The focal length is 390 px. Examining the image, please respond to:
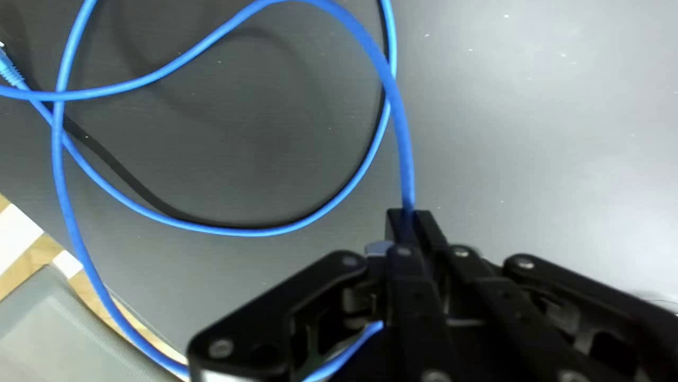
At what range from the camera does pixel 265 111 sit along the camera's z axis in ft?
0.989

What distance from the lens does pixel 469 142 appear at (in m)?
0.311

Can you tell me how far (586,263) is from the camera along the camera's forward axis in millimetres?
350

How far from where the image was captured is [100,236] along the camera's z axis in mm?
340

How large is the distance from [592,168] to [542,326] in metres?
0.288

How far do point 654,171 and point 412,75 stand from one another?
0.217 m

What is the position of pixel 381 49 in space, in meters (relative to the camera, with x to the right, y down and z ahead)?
(0.030, -0.105, 0.286)

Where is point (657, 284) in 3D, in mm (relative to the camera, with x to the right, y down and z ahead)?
(291, 85, 358)

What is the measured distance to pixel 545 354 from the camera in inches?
2.97

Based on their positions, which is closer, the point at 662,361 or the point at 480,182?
the point at 662,361

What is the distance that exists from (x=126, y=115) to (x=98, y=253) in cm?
13.2

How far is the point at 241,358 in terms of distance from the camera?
83mm

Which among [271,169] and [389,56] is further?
[271,169]

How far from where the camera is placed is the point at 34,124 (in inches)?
12.02

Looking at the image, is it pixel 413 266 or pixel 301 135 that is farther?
pixel 301 135

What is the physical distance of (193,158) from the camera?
0.315m

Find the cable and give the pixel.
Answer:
(407, 159)

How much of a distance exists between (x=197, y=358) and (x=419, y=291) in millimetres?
53
